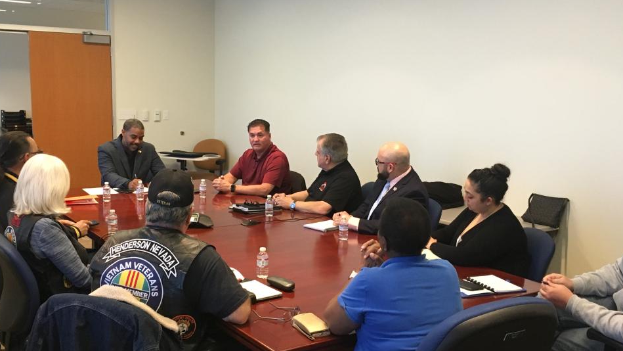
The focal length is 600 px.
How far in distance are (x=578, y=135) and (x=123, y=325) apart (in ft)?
11.7

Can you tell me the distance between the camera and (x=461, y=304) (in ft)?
6.68

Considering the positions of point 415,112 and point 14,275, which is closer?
point 14,275

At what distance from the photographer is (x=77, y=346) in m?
1.72

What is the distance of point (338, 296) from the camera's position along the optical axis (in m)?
2.06

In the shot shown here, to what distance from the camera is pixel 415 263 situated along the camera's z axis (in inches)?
77.1

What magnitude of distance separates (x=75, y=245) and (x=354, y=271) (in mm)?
1364

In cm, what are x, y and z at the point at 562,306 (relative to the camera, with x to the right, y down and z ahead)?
(106, 55, 255)

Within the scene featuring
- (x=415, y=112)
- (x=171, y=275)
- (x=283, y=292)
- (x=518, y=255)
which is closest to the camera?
(x=171, y=275)

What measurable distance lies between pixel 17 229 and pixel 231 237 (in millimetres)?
1154

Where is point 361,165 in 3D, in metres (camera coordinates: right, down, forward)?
(0.51, -0.10, 6.11)

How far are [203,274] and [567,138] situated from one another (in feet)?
10.4

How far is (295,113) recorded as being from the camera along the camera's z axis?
693 centimetres

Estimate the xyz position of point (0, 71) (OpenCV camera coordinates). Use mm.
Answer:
(-5619, -1878, 10773)

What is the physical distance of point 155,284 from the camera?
2.09 m

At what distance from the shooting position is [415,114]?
547 centimetres

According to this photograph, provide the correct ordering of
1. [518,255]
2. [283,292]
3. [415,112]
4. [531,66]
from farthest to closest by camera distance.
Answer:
[415,112] > [531,66] > [518,255] > [283,292]

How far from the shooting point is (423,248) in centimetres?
199

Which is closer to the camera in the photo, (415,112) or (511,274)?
(511,274)

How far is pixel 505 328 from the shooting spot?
5.46ft

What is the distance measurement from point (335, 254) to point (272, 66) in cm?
445

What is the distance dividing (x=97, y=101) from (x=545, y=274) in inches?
237

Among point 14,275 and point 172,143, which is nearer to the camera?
point 14,275
